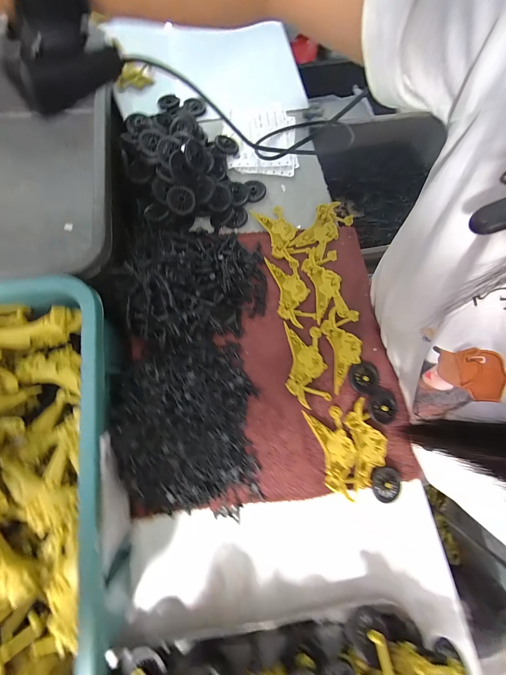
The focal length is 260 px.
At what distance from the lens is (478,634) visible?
664mm

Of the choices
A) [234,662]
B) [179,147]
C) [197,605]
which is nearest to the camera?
[234,662]

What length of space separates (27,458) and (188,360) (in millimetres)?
183

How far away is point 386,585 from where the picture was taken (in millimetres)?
285

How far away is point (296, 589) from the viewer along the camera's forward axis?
0.909 ft

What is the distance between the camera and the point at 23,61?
0.150 m

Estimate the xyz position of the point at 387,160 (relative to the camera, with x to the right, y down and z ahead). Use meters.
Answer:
(0.351, -0.462, 0.676)

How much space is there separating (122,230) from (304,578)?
18.41 inches

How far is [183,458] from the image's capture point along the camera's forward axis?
0.891 feet

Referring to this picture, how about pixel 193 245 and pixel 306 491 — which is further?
pixel 193 245

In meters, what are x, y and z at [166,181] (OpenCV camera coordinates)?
(-0.116, -0.208, 0.345)

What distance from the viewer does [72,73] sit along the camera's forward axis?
0.573ft

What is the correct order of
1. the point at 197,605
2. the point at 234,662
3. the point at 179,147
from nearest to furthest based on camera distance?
1. the point at 234,662
2. the point at 197,605
3. the point at 179,147

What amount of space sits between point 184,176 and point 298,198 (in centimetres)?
17.8

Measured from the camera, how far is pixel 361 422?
0.309 meters

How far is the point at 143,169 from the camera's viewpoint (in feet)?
1.148

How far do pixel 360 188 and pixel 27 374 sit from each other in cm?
79.8

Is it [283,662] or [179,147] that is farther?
[179,147]

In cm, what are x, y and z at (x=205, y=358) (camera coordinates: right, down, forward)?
(-5.6, 2.5, 30.5)

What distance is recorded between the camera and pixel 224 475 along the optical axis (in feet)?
0.933

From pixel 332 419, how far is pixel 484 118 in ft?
0.928

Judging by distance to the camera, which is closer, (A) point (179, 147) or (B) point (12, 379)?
(B) point (12, 379)

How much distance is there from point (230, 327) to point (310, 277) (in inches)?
5.12
